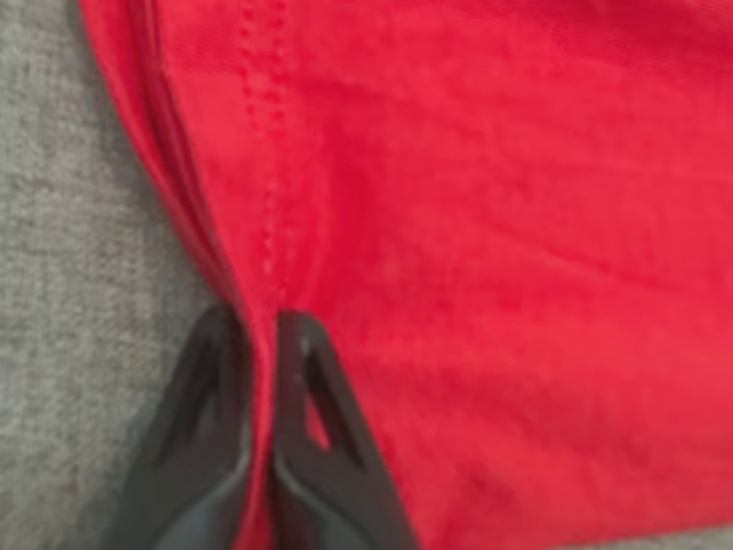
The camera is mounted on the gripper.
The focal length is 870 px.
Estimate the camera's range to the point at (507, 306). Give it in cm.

It's about 11.3 centimetres away.

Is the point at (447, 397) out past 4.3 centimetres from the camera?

Yes.

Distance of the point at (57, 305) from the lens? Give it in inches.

It's about 3.5 inches away.

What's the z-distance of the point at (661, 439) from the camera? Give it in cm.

Roughly 11.8 centimetres.

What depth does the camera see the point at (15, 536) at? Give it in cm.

Somewhere near 7.8 centimetres.

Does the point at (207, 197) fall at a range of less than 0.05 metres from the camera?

No.

